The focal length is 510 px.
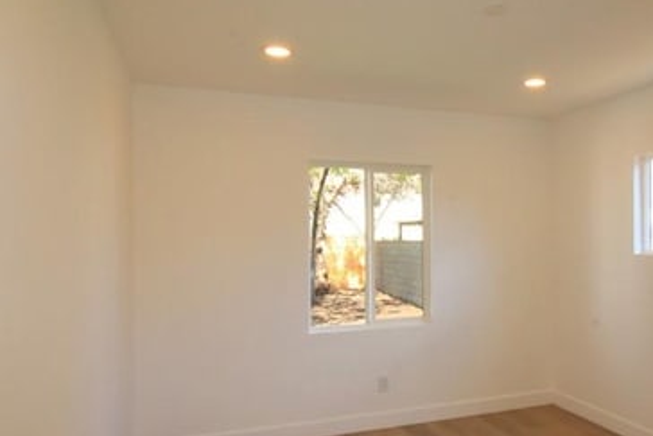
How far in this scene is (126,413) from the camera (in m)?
3.24

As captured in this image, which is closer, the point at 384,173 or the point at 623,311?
the point at 623,311

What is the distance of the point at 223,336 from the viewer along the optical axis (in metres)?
3.69

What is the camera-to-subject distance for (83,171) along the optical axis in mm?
2195

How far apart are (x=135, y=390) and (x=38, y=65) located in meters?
2.49

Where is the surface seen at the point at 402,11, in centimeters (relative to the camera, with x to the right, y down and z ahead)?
(37, -95, 238)

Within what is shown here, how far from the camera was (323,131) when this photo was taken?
393 cm

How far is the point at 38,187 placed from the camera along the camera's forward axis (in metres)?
1.62

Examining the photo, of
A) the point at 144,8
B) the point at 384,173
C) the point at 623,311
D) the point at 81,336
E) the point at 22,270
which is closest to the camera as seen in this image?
the point at 22,270

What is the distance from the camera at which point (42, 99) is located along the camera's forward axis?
1672 mm

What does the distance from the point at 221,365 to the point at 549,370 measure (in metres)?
2.78

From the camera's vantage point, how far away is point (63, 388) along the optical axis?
5.95 feet

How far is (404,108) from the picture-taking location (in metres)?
4.06

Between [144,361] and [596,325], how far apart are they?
333cm

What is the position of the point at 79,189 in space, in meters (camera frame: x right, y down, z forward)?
(-0.90, -0.10, 2.13)

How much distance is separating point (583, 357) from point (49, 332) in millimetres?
3725

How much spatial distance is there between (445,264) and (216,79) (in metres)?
2.18

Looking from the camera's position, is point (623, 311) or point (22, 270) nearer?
point (22, 270)

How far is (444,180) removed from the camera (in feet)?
13.5

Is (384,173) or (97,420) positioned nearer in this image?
(97,420)

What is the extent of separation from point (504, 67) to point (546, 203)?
1728mm

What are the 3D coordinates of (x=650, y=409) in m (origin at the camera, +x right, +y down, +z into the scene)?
(2.26, 1.34, 3.14)

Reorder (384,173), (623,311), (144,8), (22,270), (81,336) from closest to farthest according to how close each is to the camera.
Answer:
(22,270), (81,336), (144,8), (623,311), (384,173)
